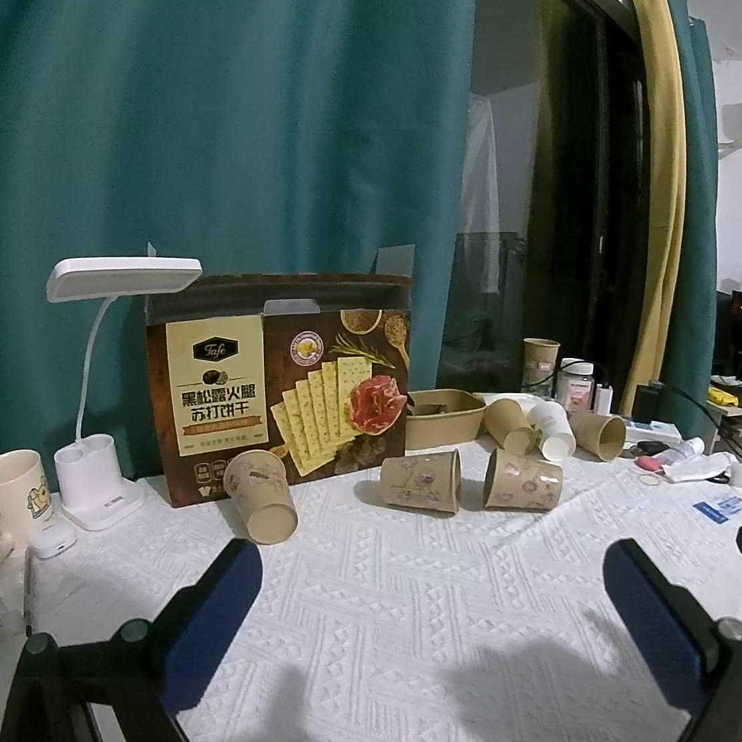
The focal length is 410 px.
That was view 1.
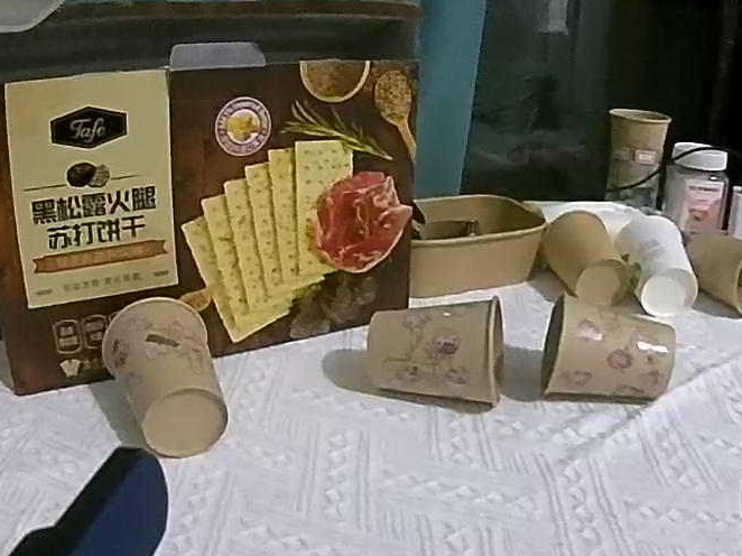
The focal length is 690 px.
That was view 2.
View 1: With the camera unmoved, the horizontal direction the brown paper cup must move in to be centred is right.
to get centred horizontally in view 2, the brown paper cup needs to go right.
